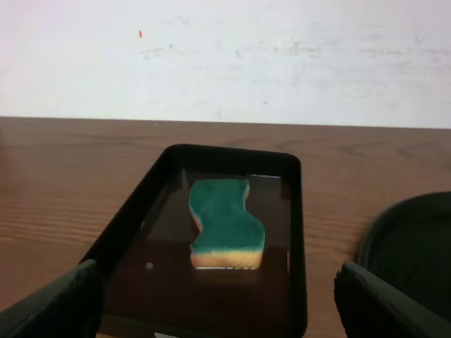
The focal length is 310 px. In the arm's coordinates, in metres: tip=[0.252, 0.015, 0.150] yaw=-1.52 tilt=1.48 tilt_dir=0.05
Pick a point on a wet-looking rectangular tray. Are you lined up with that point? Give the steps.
Wet-looking rectangular tray: at (175, 299)
Spot straight below the gripper: below the image
Gap right in the image ≈ -0.038 m
Gap up in the image ≈ 0.107 m
Image right, in the arm's axes = (cos(yaw), sin(yaw)) = (cos(-1.52), sin(-1.52)) = (0.051, -0.999)
Image up, in the arm's axes = (-sin(yaw), cos(yaw)) = (0.999, 0.051)
Move = gap right × image right + gap up × image up = -0.038 × (0.051, -0.999) + 0.107 × (0.999, 0.051) = (0.105, 0.043) m
Target = tip + move = (0.252, 0.015) + (0.105, 0.043) = (0.357, 0.058) m
Length of the move = √(0.105² + 0.043²) = 0.113 m
Lined up (within 0.02 m)? 0.113 ≥ 0.02, so no
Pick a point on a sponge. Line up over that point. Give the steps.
Sponge: at (227, 247)
Spot straight below the gripper: below the image
Gap right in the image ≈ 0.009 m
Gap up in the image ≈ 0.143 m
Image right, in the arm's axes = (cos(yaw), sin(yaw)) = (cos(-1.52), sin(-1.52)) = (0.051, -0.999)
Image up, in the arm's axes = (-sin(yaw), cos(yaw)) = (0.999, 0.051)
Move = gap right × image right + gap up × image up = 0.009 × (0.051, -0.999) + 0.143 × (0.999, 0.051) = (0.143, -0.002) m
Target = tip + move = (0.252, 0.015) + (0.143, -0.002) = (0.395, 0.013) m
Length of the move = √(0.143² + (-0.002)²) = 0.143 m
Lined up before moving (within 0.02 m)? 0.143 ≥ 0.02, so no
